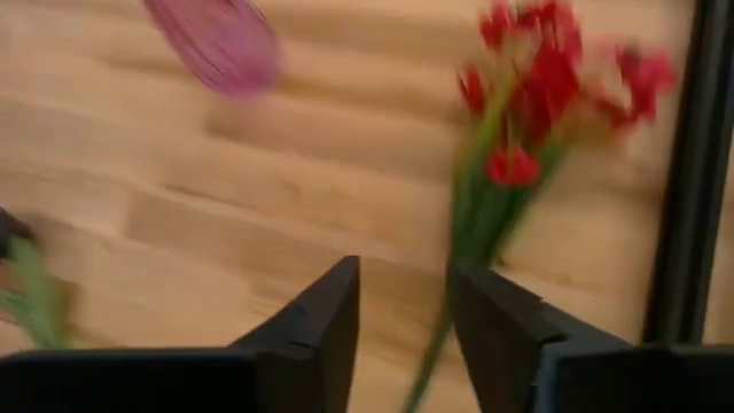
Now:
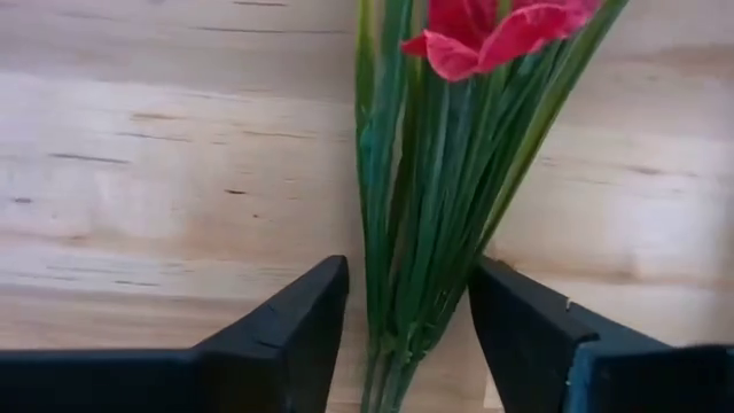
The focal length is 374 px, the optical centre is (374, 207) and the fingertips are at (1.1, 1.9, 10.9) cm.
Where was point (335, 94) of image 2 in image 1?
[442, 183]
